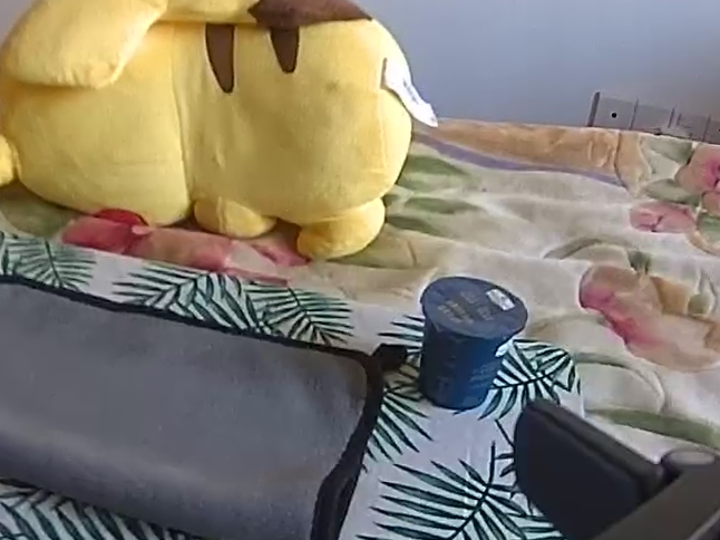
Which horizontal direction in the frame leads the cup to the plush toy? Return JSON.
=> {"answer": "left"}
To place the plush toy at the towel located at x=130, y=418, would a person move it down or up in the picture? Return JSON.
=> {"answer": "down"}
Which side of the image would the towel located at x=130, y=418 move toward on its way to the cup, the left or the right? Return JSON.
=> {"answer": "right"}
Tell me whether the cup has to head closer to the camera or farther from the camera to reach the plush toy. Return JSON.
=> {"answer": "farther"}
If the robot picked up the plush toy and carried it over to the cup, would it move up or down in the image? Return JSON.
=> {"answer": "down"}
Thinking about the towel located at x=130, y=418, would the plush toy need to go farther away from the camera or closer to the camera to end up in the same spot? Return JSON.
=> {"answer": "closer"}
